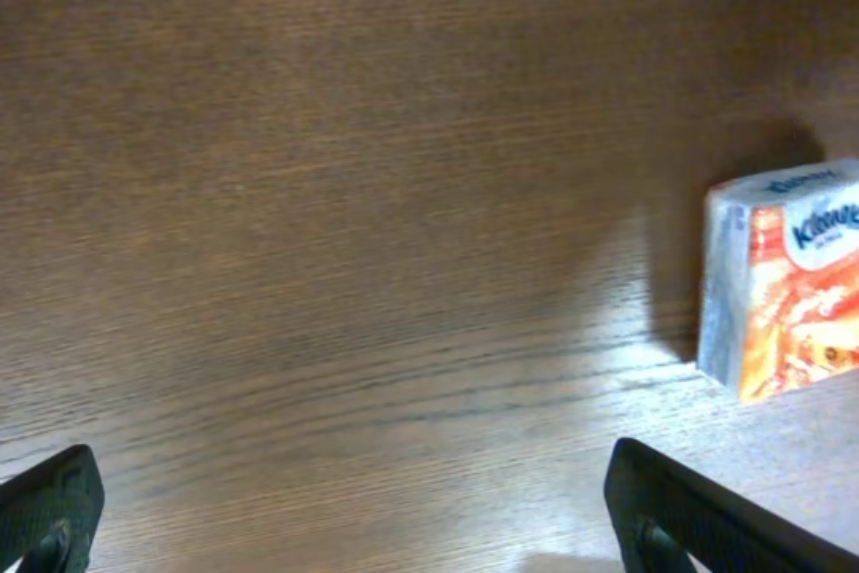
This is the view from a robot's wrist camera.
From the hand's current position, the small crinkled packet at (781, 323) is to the right.
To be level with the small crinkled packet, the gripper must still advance 0.08 m.
